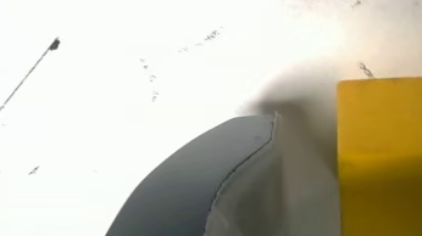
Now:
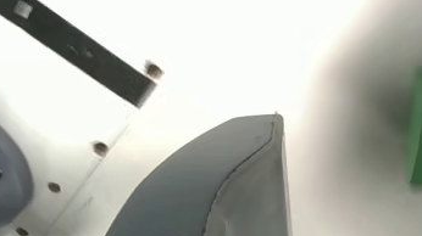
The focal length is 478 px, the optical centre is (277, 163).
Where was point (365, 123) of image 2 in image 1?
out of view
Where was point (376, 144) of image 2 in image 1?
out of view
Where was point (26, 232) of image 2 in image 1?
out of view
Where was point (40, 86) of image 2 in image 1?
out of view
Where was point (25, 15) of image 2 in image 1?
out of view
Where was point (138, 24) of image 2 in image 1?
out of view
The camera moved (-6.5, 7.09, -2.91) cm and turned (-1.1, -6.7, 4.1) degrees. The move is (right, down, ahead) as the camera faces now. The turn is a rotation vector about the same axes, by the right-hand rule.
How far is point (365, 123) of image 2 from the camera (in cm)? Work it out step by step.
In image 1: out of view, so can't triangulate
Estimated depth ~ 23.6 cm
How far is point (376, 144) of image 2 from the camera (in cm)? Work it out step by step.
In image 1: out of view, so can't triangulate
Estimated depth ~ 24.3 cm
